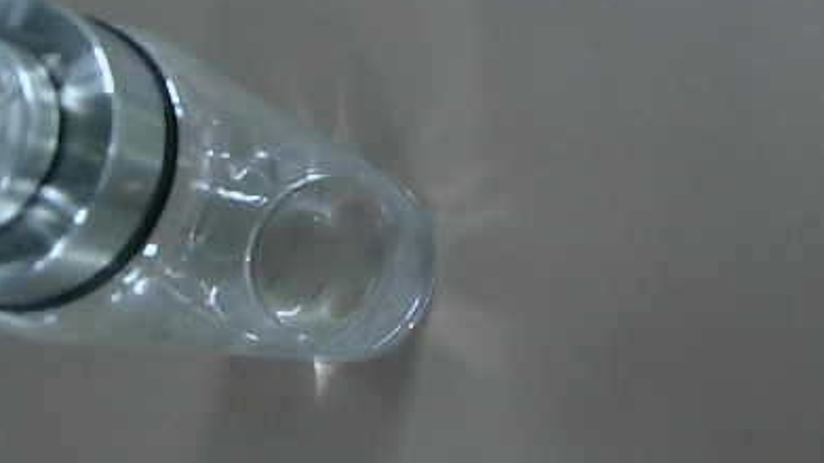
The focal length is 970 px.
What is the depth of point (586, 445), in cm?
28.8
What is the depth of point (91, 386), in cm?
31.8
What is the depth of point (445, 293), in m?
0.306
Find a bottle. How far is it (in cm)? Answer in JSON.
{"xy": [72, 182], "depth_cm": 15.5}
